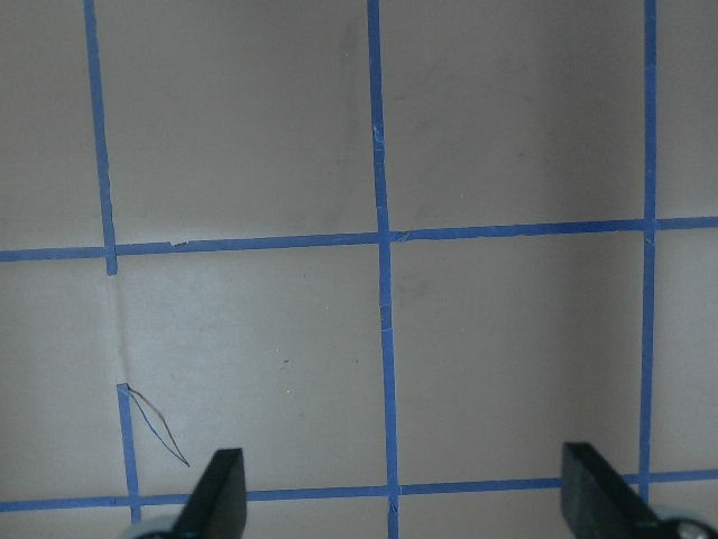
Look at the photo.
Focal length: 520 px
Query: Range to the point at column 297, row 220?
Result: 46.5 cm
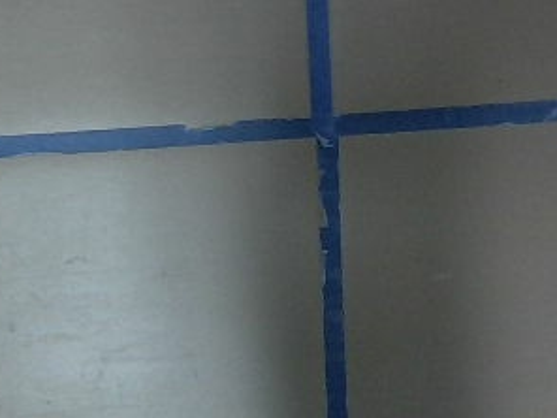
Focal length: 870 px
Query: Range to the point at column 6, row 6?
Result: 38.3 cm
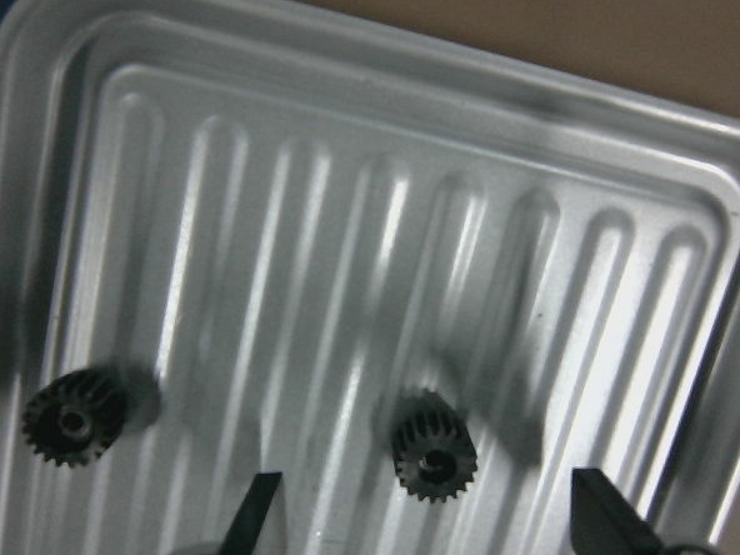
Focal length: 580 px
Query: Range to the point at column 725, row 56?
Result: 14.2 cm
